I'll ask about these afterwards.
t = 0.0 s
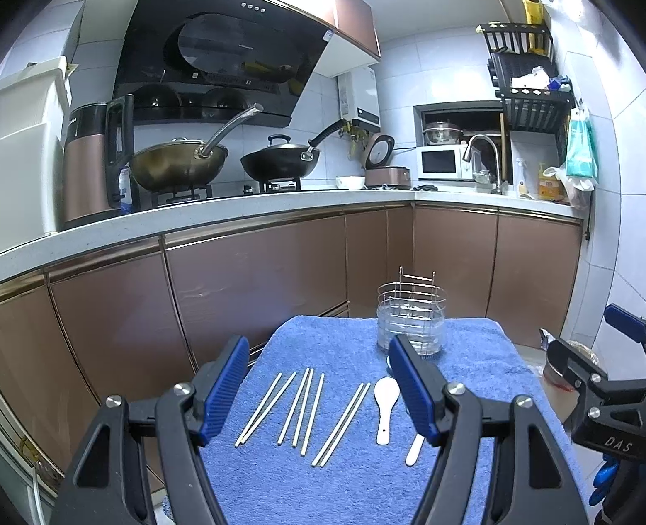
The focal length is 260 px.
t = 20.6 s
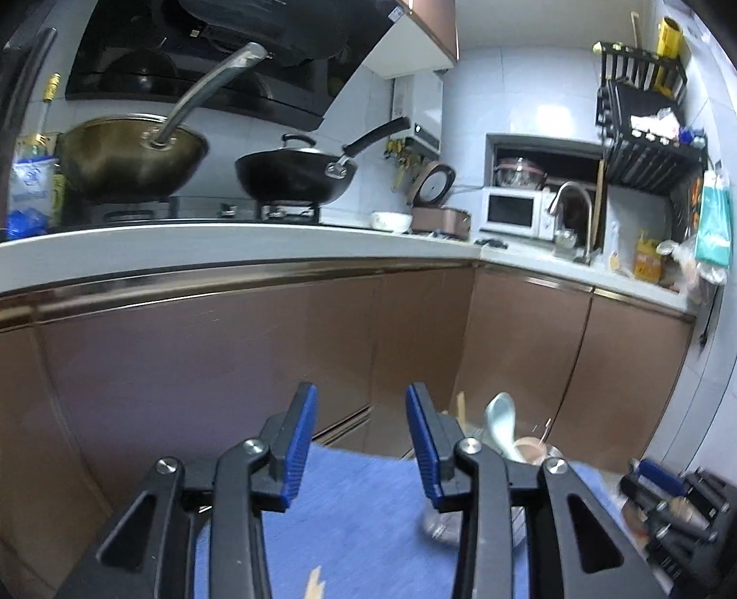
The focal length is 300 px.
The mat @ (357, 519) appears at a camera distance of 31cm.
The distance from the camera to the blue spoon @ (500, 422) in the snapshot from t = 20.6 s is 27cm.
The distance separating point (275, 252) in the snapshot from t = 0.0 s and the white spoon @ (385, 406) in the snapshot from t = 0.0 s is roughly 44cm.
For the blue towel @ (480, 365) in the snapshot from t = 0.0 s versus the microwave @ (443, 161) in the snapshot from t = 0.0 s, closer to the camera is the blue towel.
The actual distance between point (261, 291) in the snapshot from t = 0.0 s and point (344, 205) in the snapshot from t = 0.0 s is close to 39cm.
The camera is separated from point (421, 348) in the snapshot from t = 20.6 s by 80cm.
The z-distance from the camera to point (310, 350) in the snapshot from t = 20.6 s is 47cm.
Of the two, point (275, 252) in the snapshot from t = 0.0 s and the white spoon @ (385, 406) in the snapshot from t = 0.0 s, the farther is point (275, 252) in the snapshot from t = 0.0 s.
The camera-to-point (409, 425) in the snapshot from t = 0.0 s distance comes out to 32cm.
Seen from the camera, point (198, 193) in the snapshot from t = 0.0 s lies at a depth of 76cm.
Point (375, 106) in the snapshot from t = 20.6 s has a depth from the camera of 126cm.
